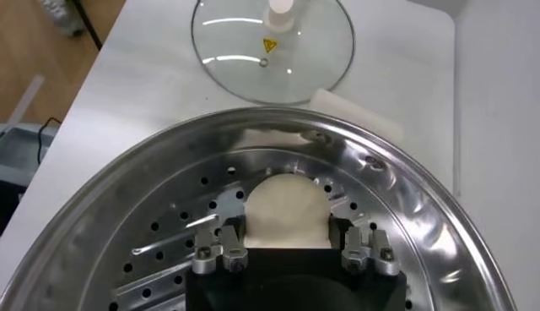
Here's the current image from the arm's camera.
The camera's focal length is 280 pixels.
the tray at (168, 245) camera distance: 224 mm
closer: the surface at (357, 272) or the surface at (386, 129): the surface at (357, 272)
true distance the surface at (65, 291) to the surface at (342, 31): 515 mm
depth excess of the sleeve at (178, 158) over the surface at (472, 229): not found
